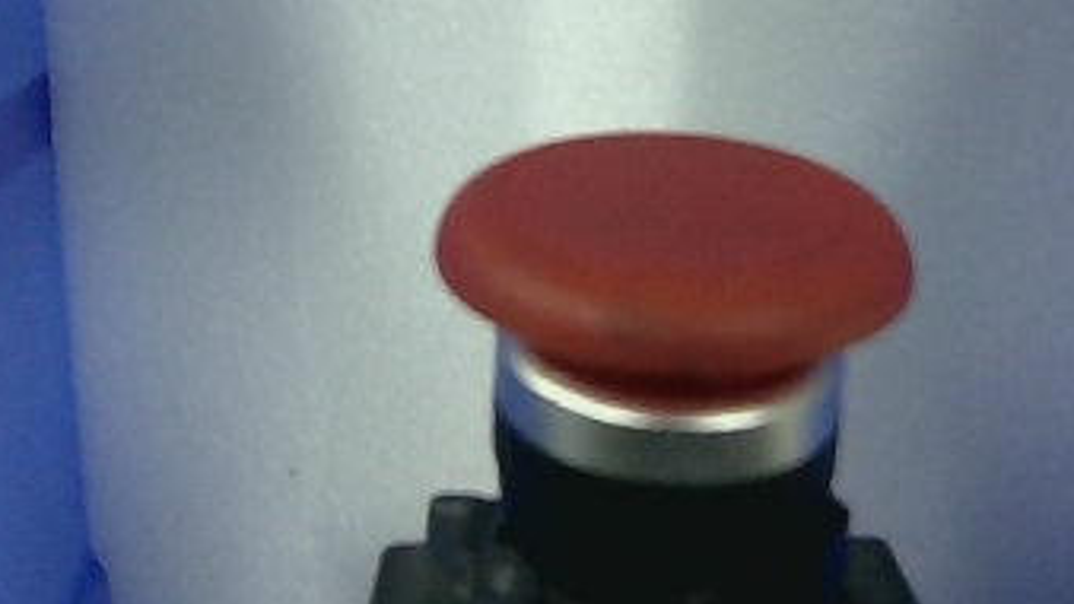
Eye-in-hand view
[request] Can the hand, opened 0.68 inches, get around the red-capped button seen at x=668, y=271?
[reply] Nope.
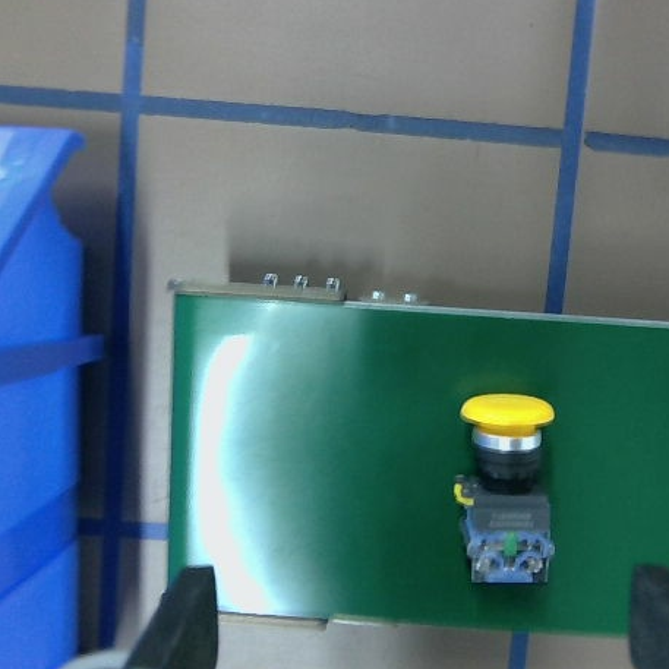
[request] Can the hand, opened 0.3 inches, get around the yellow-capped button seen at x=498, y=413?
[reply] Nope.
